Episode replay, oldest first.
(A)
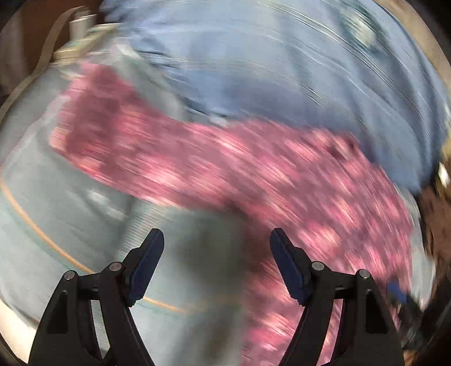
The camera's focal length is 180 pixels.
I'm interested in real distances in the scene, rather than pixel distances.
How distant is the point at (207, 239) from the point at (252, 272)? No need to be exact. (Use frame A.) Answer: 77 millimeters
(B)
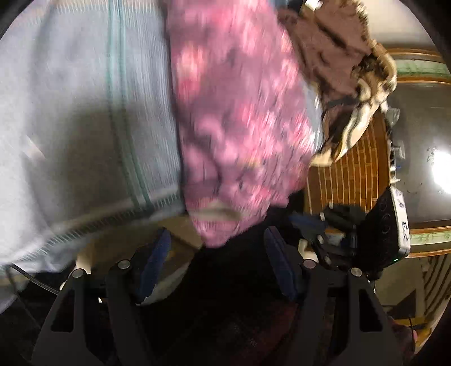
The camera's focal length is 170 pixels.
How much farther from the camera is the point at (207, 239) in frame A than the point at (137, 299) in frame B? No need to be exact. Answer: 170 millimeters
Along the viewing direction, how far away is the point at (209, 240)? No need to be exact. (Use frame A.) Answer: 230 millimeters
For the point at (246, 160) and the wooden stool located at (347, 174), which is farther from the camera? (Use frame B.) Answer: the wooden stool located at (347, 174)
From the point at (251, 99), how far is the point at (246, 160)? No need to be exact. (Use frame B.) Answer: 48 millimeters
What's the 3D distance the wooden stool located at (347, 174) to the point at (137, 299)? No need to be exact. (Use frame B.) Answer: 1465 millimeters
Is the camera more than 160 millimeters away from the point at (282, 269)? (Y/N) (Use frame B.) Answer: N
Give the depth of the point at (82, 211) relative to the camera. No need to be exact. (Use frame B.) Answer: 92 millimeters
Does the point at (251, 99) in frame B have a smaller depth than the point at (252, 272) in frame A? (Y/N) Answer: Y
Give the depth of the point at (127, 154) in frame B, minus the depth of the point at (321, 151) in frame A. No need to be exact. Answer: -228 millimeters
